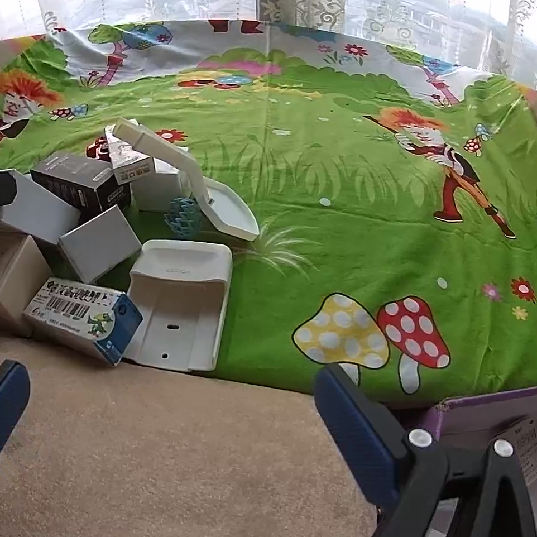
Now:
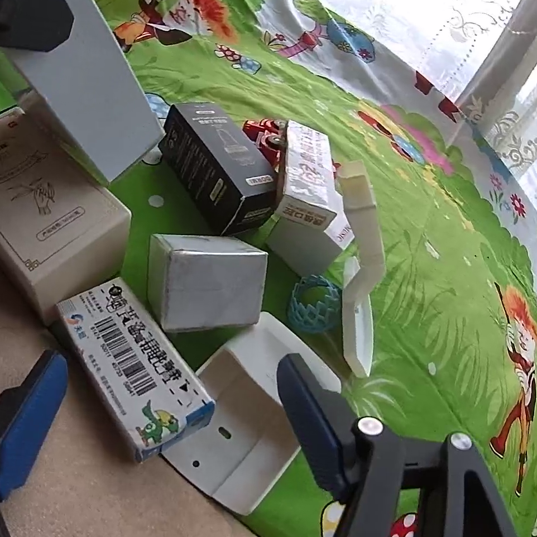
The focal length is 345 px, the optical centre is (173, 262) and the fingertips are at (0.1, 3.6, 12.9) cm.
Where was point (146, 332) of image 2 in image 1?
[74, 289]
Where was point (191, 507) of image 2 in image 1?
[175, 384]
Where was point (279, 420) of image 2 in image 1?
[204, 295]
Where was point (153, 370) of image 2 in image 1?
[85, 301]
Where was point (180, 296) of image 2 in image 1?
[80, 259]
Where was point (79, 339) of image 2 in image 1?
[41, 317]
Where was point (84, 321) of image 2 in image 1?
[40, 308]
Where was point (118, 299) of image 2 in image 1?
[53, 286]
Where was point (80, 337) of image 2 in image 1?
[41, 316]
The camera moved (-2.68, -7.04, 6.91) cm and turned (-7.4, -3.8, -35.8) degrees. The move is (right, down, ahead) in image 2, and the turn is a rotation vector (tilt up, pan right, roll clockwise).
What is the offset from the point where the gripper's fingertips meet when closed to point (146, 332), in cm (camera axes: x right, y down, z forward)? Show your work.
In image 1: (74, 289)
Lens distortion: small
Without the rotation = (74, 289) rotated by (7.4, 3.8, 35.8) degrees = (112, 191)
Parallax in y = 191 - 332 = -141 px
Pixels from centre = 191 - 262 = -71 px
Depth = (focal length * move down - pixels from centre * move ahead) / parallax = (345 * (-7.04) - (-71) * 6.91) / (-141) = (-2428.8 - (-490.61)) / (-141) = -1938.19 / (-141) = 13.7 cm
Right of the camera = (x - centre x) * depth / focal length = (146 - 173) * 13.7 / 345 = -1.1 cm
Down from the camera = (y - centre y) * depth / focal length = (332 - 262) * 13.7 / 345 = 2.8 cm
From the fingertips = (right, down, depth) - fingertips = (-1.1, 2.8, 13.7) - (0.1, 3.6, 12.9) = (-1.2, -0.8, 0.8) cm
Between the fingers? maybe
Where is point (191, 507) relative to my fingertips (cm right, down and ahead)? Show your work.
In image 1: (175, 384)
Lens distortion: too large to triangulate
Estimated depth ~ 11.8 cm
Right of the camera ~ 0.8 cm
Down from the camera ~ 10.4 cm
From the fingertips = (right, down, depth) - fingertips = (0.8, 10.4, 11.8) - (0.1, 3.6, 12.9) = (0.7, 6.8, -1.1) cm
Between the fingers? no
